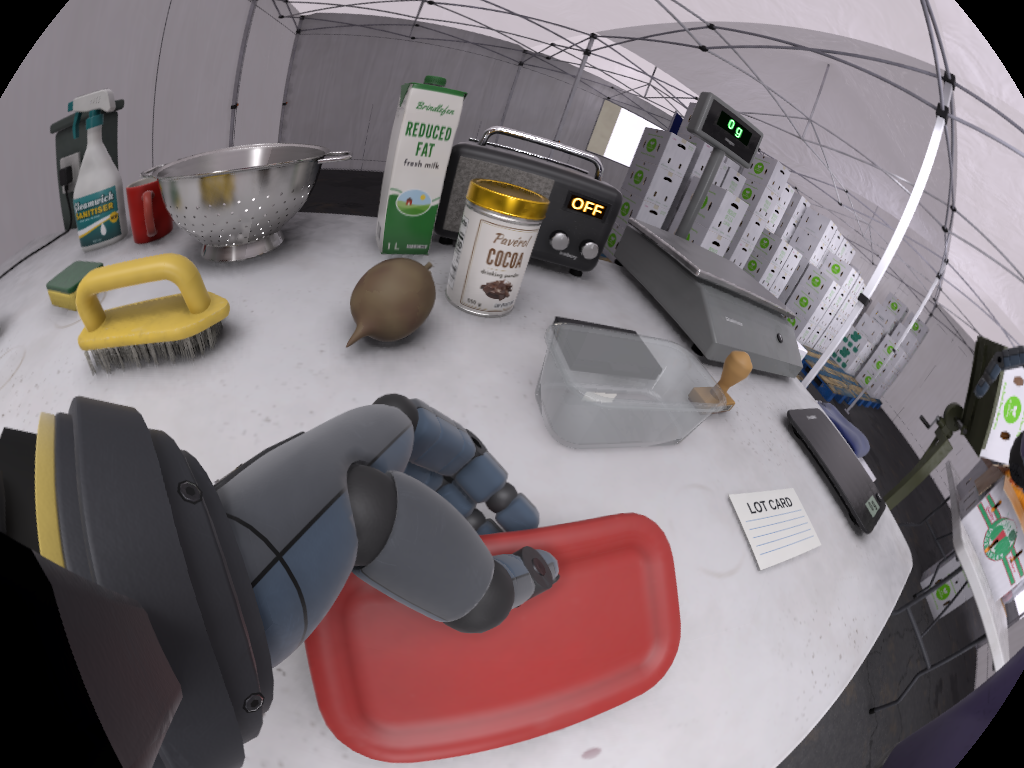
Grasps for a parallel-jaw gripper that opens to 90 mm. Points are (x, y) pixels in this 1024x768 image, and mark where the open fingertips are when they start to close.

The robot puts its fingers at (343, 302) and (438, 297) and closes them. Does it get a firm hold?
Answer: Yes

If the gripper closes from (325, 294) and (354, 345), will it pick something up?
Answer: No

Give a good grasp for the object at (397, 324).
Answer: [[349, 291], [434, 314]]

